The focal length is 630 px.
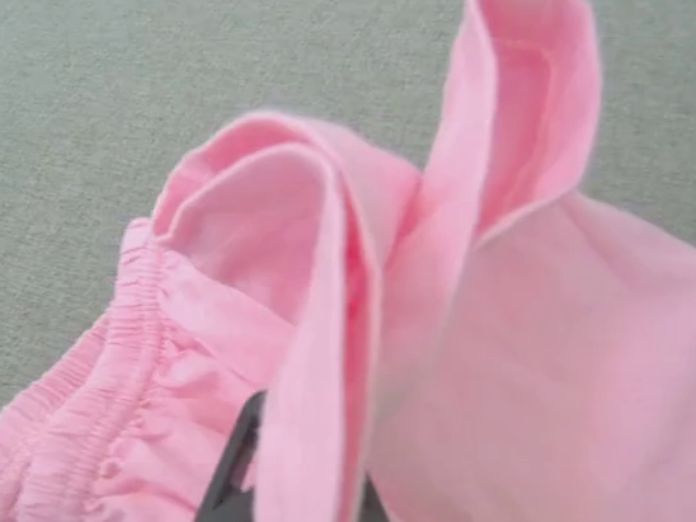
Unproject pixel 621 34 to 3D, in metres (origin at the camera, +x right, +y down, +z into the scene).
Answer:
(0.100, -0.082, 0.258)

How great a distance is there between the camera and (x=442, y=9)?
11.44 inches

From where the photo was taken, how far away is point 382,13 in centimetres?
29.7

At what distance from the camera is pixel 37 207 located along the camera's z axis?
0.868 ft

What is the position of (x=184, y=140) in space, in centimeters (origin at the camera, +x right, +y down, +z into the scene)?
(-6.8, -5.0, 27.0)

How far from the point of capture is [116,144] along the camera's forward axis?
0.919 feet

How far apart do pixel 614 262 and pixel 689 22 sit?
0.126 metres

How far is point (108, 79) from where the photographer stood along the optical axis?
12.39 inches

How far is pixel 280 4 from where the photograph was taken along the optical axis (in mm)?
320

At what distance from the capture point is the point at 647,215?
0.664 feet

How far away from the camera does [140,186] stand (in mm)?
258

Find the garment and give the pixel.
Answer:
(307, 381)
